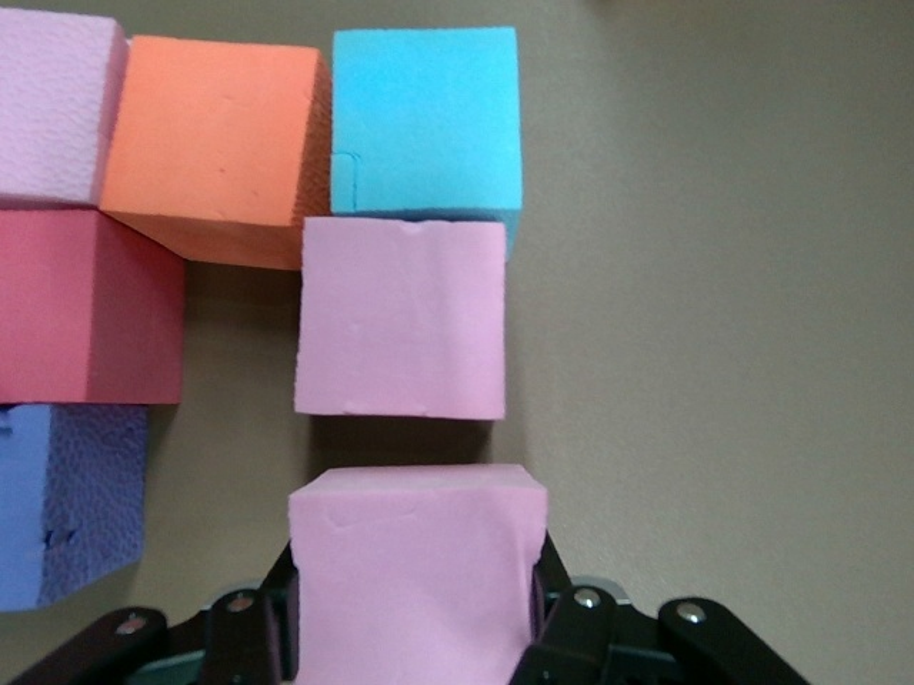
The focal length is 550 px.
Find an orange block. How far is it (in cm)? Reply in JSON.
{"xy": [217, 171], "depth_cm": 17.0}
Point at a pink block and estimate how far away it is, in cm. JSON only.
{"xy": [90, 291], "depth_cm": 16.4}
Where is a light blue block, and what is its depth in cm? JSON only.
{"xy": [426, 99], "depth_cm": 17.3}
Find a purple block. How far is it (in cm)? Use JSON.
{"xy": [62, 60], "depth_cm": 16.8}
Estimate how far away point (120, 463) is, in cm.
19.8
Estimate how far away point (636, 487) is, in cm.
21.5
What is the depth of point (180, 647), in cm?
10.6
